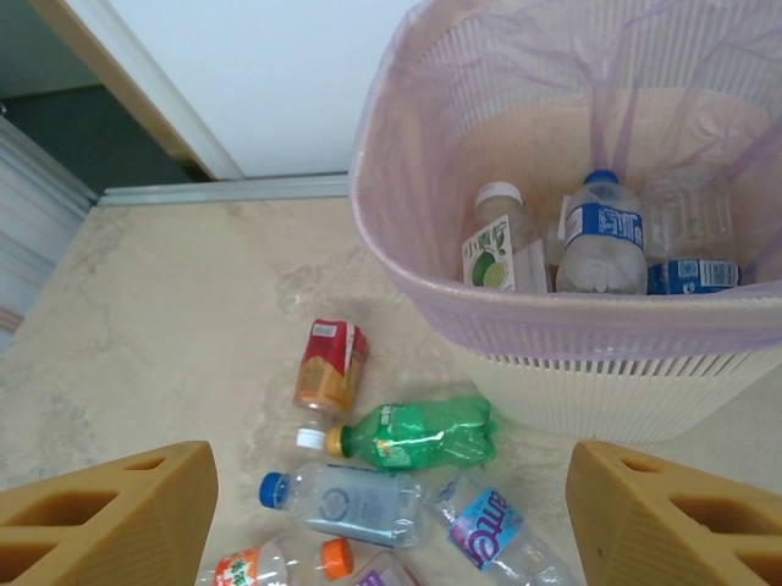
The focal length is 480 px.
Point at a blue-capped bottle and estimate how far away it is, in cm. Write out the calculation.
Pixel: (604, 261)
Edge pixels: (566, 230), (641, 233)
Size in the image = √((641 - 566)² + (233 - 230)²) = 75 px
Actual size ≈ 5.2 cm
Depth = focal length · actual size / size in the image = 480 · 5.2 / 75 = 33.3 cm
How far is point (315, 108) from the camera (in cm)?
69.1
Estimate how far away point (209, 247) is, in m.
0.715
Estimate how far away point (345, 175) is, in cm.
72.4
